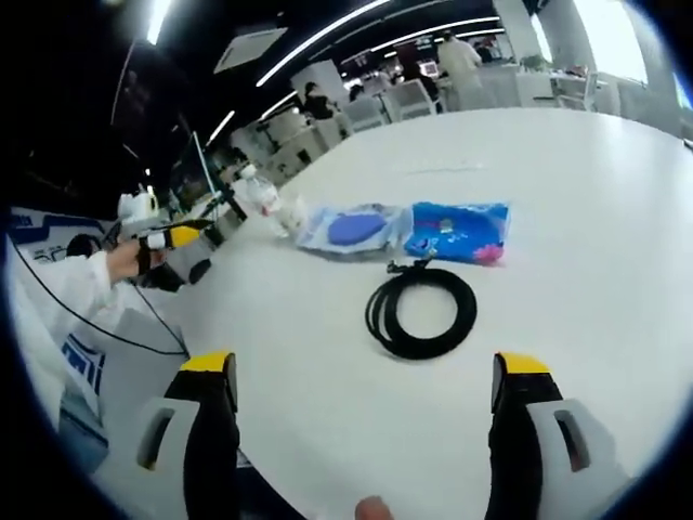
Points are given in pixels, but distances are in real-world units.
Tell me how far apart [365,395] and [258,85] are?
17.580 feet

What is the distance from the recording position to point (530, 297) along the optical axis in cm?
17.5

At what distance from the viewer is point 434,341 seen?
185mm

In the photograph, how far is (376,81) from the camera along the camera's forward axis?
9.159 feet

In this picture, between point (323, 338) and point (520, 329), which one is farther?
point (323, 338)

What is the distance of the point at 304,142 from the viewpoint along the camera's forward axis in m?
4.177

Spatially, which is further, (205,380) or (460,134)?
(460,134)

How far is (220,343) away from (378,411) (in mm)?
293

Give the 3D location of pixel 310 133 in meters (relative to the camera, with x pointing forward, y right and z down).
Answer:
(4.027, -0.957, -2.376)

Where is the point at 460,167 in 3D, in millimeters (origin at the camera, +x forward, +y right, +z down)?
(409, 206, -175)

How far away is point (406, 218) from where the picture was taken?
30.8cm

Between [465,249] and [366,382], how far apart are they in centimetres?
18.1

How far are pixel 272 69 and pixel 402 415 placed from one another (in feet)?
17.271

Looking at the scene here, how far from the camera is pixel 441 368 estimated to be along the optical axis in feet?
0.561

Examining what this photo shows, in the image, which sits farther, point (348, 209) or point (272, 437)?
point (348, 209)

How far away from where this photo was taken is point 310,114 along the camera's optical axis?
316.8 centimetres

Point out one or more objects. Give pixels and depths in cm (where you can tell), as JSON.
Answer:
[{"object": "cable coil", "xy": [421, 311]}, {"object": "blue packet", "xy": [458, 230], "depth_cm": 27.2}]

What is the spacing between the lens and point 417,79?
6.312 feet
